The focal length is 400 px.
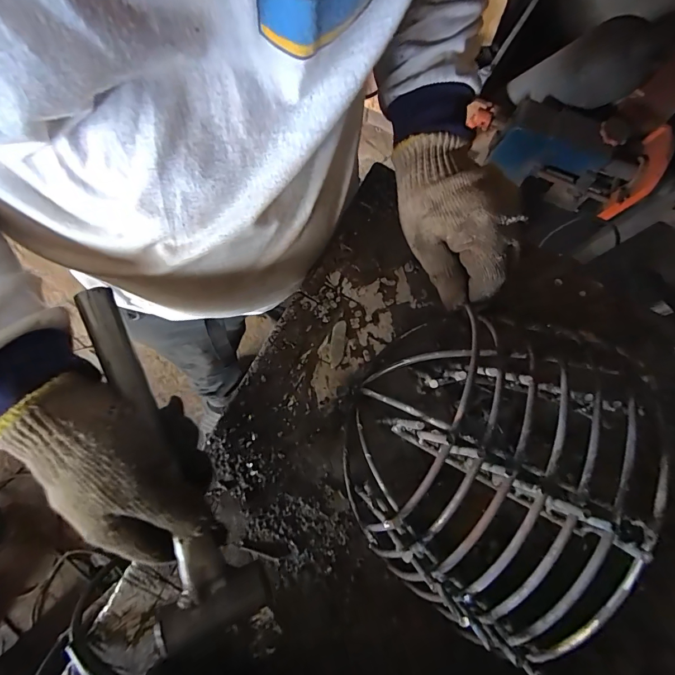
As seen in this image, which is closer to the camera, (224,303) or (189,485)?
(189,485)

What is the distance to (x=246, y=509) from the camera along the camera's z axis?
330mm

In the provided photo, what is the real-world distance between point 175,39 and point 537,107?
1.08 meters

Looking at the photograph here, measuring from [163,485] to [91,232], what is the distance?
162 mm

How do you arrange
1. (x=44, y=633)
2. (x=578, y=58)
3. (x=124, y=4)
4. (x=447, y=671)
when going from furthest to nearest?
(x=44, y=633), (x=578, y=58), (x=447, y=671), (x=124, y=4)

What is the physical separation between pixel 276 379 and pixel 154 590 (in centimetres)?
18.4

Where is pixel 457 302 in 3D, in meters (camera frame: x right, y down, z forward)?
(0.096, -0.029, 0.316)

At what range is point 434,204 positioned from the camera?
0.30m

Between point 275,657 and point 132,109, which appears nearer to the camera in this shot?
point 132,109

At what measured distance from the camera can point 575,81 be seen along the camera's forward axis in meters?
0.83

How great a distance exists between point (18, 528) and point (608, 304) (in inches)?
57.92

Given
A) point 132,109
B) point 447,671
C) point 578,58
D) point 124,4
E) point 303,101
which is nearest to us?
point 124,4

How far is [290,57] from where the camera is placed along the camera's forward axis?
20.0cm

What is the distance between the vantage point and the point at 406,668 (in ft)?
1.02

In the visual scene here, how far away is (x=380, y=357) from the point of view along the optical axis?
34.5 cm

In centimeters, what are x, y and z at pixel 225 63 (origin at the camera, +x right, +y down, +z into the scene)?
(-5.7, -14.1, 20.2)

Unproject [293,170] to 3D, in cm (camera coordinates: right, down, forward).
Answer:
(-2.6, -10.1, 23.8)

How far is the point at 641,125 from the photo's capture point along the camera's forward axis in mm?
935

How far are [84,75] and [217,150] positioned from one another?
7.5 centimetres

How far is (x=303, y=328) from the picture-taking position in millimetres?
348

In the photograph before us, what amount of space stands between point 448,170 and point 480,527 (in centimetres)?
25.0

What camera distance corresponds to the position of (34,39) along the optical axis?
14.4cm

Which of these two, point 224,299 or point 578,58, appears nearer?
point 224,299
